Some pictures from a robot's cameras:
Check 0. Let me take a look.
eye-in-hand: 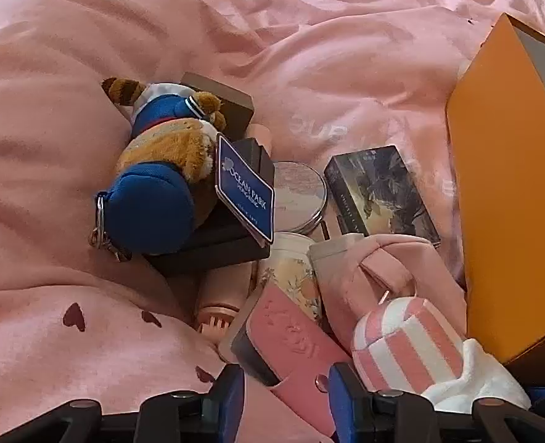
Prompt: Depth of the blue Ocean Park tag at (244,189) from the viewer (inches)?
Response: 9.6 in

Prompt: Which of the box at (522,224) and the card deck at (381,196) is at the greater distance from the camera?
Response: the card deck

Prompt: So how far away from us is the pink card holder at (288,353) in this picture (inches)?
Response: 8.8 in

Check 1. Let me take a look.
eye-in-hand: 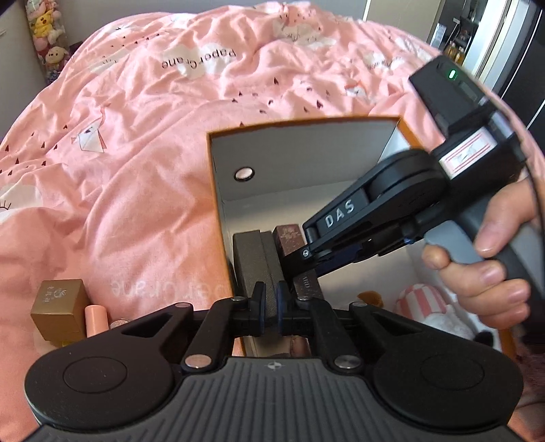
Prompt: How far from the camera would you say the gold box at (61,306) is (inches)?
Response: 7.1 in

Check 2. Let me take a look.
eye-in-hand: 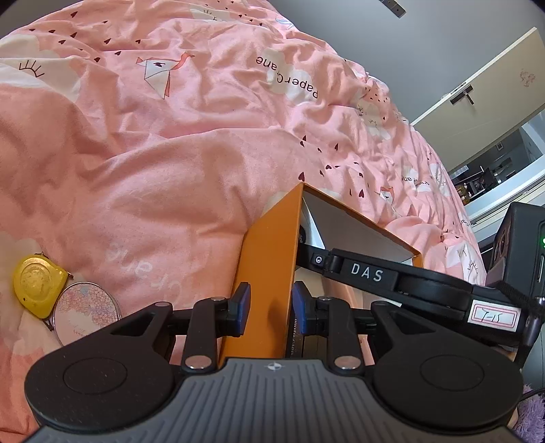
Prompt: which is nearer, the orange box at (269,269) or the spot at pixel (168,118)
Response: the orange box at (269,269)

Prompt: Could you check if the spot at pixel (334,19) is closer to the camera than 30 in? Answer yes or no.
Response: no

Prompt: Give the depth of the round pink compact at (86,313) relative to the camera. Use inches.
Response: 6.6 in

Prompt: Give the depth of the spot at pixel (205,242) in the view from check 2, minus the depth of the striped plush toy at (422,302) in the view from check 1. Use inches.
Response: 2.1 in

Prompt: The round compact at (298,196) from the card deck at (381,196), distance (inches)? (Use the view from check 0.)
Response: 2.4 in

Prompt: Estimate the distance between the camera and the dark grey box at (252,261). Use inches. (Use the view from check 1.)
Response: 7.6 in

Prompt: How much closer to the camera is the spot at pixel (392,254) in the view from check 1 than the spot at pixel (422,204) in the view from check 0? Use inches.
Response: 1.8 in

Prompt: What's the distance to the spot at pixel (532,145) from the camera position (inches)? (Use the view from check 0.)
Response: 9.9 in

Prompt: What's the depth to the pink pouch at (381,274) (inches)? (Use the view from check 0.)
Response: 10.4 in

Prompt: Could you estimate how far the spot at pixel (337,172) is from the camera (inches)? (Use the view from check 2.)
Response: 15.9 in

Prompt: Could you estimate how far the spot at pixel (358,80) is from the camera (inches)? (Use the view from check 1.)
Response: 19.3 in

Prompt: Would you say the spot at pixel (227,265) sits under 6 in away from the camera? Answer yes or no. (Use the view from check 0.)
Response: no

